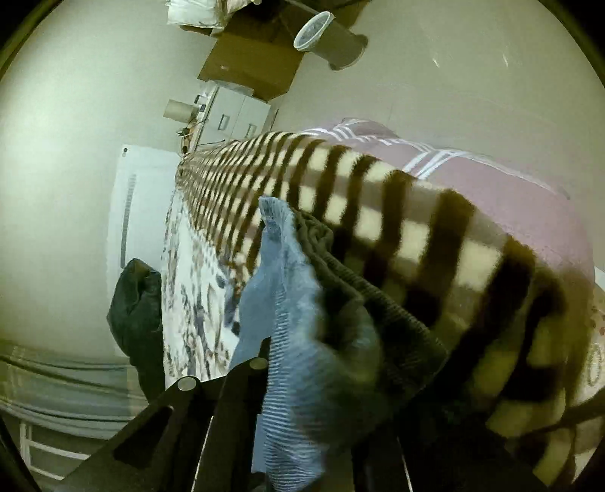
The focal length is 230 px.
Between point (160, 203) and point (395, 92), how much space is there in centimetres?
161.4

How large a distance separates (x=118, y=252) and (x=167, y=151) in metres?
0.840

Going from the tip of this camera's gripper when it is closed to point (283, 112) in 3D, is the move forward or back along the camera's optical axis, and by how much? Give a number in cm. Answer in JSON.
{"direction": "forward", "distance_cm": 113.2}

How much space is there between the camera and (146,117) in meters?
1.200

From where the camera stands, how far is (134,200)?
1345 mm

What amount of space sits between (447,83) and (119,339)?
217.8 cm

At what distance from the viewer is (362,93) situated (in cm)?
75.7

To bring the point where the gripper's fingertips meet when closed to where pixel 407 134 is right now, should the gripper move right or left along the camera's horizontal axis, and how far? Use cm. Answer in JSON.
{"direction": "right", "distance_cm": 33.0}

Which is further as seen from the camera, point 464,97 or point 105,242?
point 105,242

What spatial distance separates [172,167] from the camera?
4.716 ft

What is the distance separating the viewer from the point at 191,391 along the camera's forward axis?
0.065 m

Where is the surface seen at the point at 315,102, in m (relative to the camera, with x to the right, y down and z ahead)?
(0.076, -0.794, 1.004)

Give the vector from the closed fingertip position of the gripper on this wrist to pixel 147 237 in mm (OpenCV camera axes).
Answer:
(-1145, -181, 1332)

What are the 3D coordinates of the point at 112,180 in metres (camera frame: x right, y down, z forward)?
(-1.368, -0.556, 1.210)

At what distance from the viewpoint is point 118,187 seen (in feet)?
4.085

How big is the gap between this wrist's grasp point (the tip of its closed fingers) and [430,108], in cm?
75.0

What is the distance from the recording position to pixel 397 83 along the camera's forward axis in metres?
0.620

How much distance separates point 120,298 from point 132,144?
113.8cm

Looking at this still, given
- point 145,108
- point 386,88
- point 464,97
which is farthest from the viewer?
point 145,108

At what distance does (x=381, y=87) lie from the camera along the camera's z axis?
68.1 centimetres

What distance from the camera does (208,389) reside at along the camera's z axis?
72mm

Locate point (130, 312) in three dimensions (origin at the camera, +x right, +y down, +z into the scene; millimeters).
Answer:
(-1203, 391, 1282)

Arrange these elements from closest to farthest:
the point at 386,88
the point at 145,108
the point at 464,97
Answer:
the point at 464,97, the point at 386,88, the point at 145,108

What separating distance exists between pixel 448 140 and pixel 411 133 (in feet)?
0.429

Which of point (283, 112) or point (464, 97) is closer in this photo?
point (464, 97)

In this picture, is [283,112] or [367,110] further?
[283,112]

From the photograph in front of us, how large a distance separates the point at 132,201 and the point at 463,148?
74.09 inches
